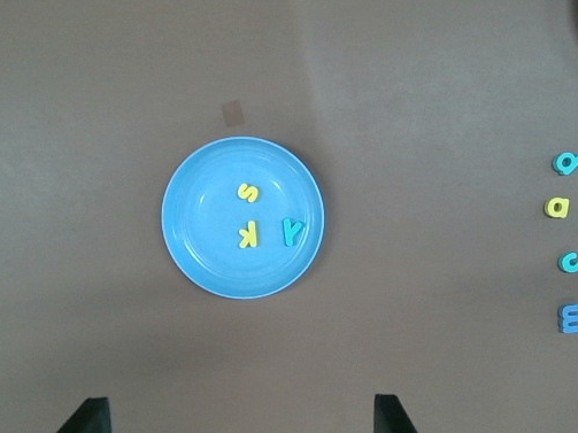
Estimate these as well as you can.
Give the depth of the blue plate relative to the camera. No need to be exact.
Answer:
0.55 m.
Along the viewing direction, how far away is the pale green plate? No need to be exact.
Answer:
This photo doesn't show any pale green plate.
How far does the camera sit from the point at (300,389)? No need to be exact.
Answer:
0.58 m.
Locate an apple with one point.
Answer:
I'd need a view that shows the apple, and this one doesn't.
